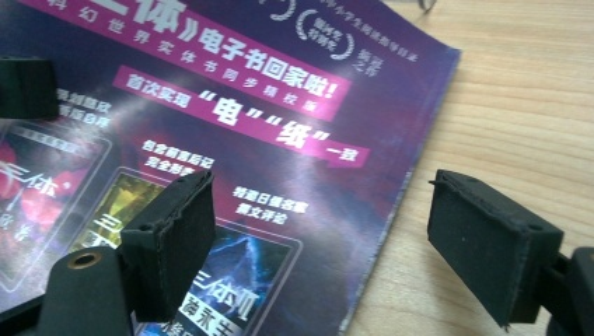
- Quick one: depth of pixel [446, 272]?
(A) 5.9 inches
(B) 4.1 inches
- B
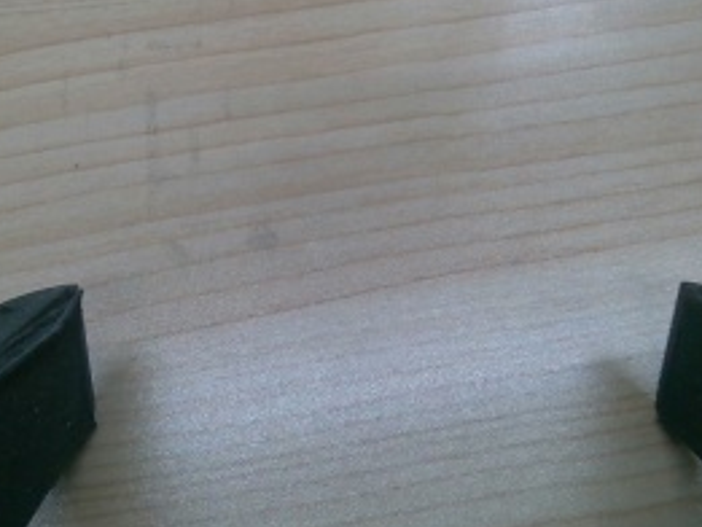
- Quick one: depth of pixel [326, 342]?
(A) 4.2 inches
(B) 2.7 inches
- A
